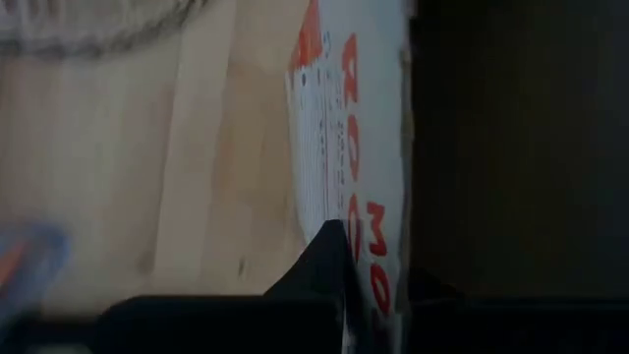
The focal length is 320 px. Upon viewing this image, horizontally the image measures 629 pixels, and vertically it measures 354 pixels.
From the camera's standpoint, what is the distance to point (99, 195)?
302 millimetres

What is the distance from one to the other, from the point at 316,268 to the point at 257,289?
0.33 metres

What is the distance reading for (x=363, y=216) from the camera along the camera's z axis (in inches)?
3.26

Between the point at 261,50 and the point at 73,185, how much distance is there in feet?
0.73

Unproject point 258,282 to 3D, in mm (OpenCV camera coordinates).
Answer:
(-67, 119, 368)

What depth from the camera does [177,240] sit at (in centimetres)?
33.1

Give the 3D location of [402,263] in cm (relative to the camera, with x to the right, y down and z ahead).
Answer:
(1.8, 1.7, 6.5)

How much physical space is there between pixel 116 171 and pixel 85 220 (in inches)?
2.16

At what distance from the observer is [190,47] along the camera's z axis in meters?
0.31

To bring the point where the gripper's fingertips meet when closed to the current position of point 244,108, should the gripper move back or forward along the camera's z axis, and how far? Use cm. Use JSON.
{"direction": "forward", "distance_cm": 22.6}

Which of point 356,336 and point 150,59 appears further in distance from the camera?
point 150,59

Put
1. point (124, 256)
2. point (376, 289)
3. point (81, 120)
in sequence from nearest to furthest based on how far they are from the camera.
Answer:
point (376, 289) < point (81, 120) < point (124, 256)

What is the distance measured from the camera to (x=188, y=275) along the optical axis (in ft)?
1.12

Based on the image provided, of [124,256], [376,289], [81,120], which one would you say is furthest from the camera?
[124,256]

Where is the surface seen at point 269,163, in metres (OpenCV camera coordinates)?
(-0.052, -0.018, 0.353)

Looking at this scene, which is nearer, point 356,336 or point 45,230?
point 356,336

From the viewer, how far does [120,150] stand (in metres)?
0.30

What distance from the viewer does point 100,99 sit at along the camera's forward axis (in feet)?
0.96

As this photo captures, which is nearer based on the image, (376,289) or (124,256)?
(376,289)

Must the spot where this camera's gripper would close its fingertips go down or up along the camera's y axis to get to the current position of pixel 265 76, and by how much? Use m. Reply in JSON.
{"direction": "up", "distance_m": 0.129}

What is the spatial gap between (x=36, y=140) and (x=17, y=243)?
0.315ft

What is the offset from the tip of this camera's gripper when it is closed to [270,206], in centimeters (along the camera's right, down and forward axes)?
(-6.2, 1.2, 25.0)

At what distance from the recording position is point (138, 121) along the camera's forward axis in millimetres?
304

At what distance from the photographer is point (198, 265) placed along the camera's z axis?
0.34 metres

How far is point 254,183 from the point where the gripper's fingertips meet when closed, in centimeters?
25.4

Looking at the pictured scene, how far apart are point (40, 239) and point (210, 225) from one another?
150 mm

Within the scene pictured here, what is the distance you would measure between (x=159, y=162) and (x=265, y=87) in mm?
133
